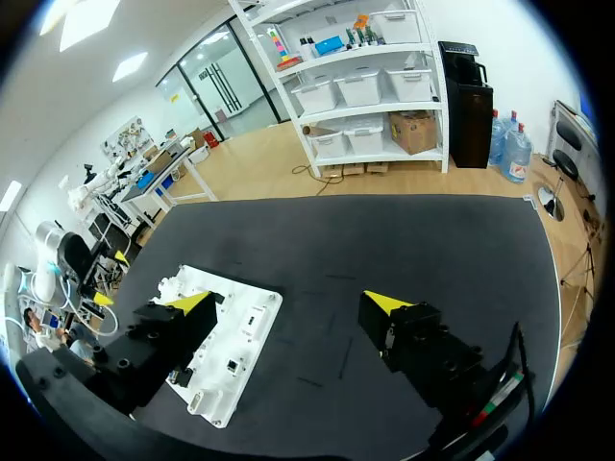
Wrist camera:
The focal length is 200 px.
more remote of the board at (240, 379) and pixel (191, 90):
pixel (191, 90)
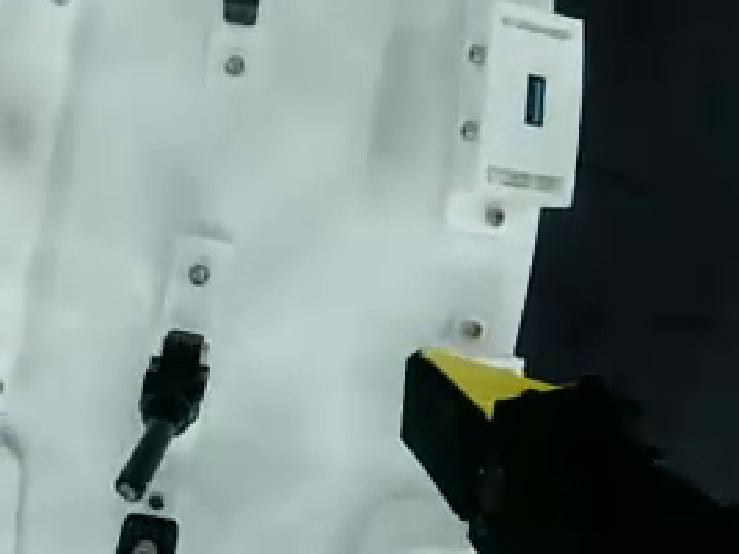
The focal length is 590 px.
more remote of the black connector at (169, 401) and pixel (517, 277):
pixel (517, 277)
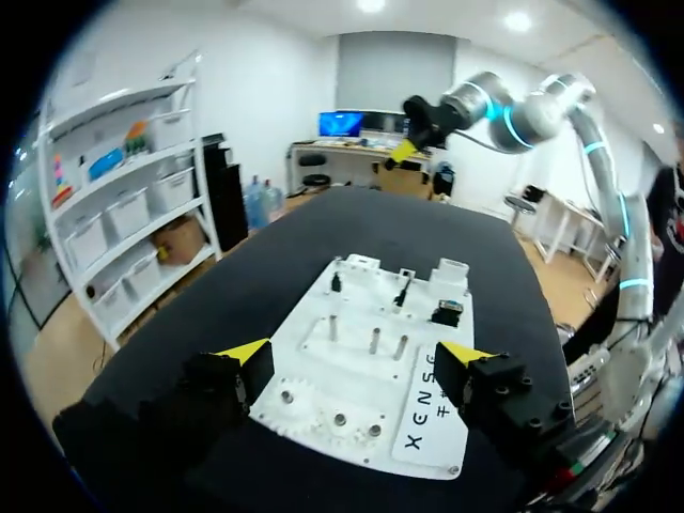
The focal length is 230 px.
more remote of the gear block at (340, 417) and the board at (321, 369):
the board
